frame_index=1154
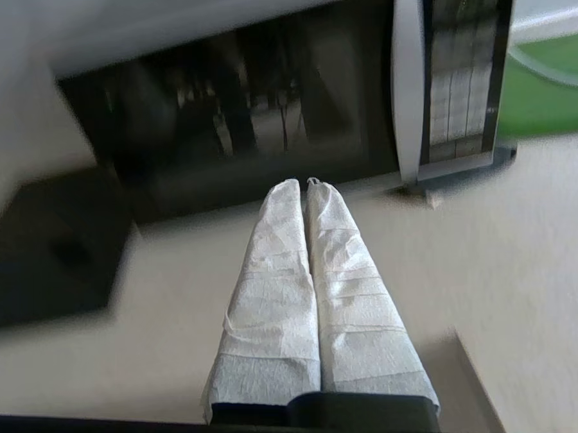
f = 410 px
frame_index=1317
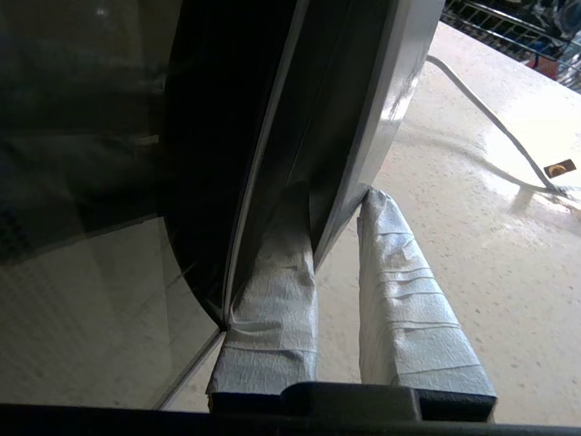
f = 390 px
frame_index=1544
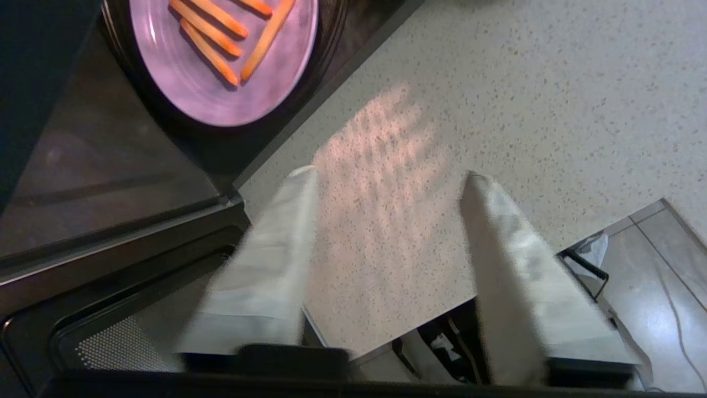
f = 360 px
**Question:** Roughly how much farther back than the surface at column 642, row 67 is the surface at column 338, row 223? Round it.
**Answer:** 5 inches

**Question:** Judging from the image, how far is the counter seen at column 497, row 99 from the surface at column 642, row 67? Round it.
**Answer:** 4 inches

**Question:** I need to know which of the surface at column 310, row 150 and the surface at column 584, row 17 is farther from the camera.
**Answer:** the surface at column 310, row 150

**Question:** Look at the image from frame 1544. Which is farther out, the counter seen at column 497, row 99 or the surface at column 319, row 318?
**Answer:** the surface at column 319, row 318

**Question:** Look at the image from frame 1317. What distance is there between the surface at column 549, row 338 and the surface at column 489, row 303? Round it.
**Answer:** 2 inches

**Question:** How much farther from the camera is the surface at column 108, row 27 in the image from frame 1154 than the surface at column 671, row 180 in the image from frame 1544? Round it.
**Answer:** 6 inches

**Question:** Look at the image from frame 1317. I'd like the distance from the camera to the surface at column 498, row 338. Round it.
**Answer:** 12 inches

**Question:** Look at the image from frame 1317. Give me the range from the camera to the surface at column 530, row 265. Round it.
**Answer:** 14 inches

